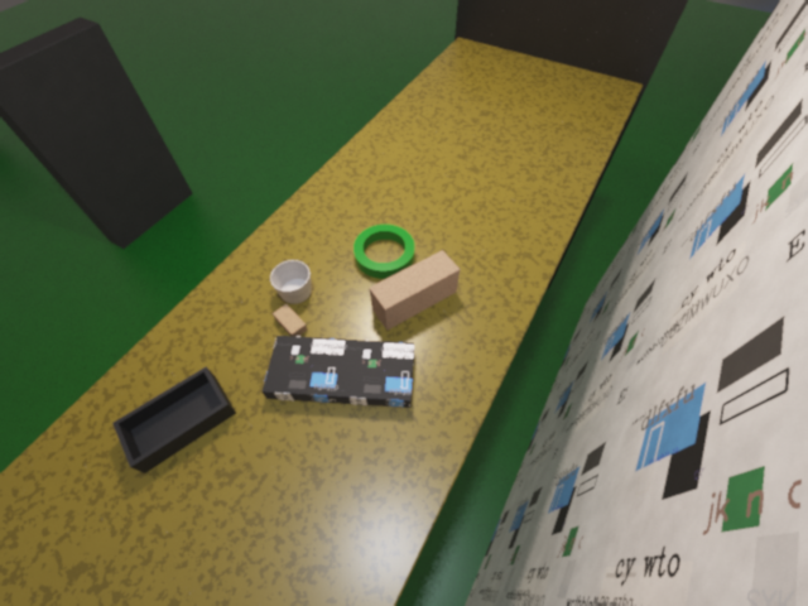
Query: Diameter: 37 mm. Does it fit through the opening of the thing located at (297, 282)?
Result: yes
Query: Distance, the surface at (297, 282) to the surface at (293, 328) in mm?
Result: 106
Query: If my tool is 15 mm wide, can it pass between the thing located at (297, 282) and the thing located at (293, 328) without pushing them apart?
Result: no
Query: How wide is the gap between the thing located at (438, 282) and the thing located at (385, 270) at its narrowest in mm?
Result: 35
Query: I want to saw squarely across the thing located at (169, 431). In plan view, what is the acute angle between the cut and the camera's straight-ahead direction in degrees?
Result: 38
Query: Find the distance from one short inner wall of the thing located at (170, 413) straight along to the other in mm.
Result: 121
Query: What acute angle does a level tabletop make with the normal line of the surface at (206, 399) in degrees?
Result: 90
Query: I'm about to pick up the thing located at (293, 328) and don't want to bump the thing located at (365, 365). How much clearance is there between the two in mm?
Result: 8
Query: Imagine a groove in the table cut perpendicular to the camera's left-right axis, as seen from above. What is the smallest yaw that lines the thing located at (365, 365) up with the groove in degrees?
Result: 86
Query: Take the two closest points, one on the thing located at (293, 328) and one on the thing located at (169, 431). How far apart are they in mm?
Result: 123
